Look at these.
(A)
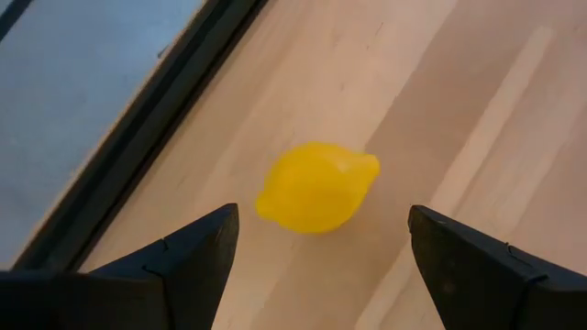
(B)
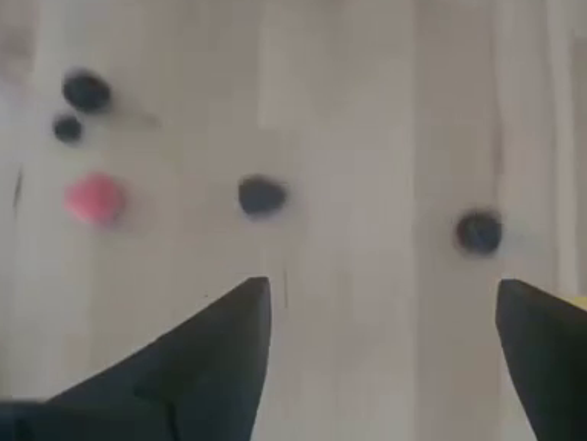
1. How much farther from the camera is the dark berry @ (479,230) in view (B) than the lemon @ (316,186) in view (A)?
13.6 centimeters.
